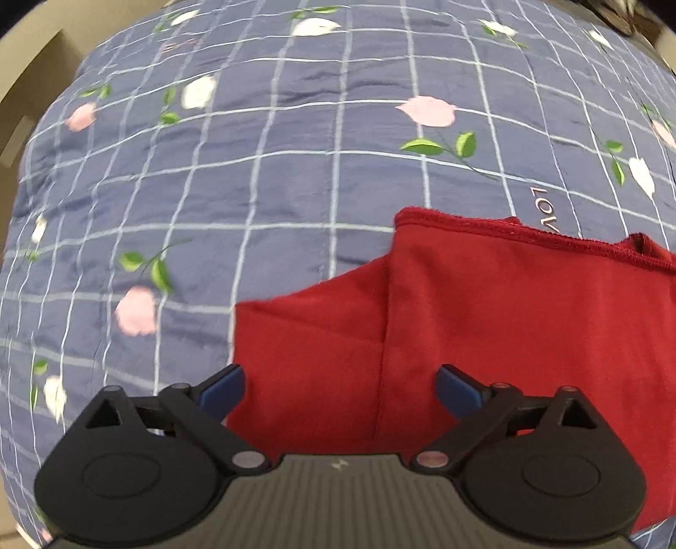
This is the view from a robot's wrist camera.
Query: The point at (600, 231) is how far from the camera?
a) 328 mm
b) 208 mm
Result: b)
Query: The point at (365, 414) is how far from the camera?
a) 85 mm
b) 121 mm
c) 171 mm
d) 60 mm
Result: c)
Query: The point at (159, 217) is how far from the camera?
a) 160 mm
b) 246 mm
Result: b)
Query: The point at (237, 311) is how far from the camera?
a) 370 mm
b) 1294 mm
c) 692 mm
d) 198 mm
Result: d)
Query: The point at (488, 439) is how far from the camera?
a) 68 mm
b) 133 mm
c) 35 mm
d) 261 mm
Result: a)
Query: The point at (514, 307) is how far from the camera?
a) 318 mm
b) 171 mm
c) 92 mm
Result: b)
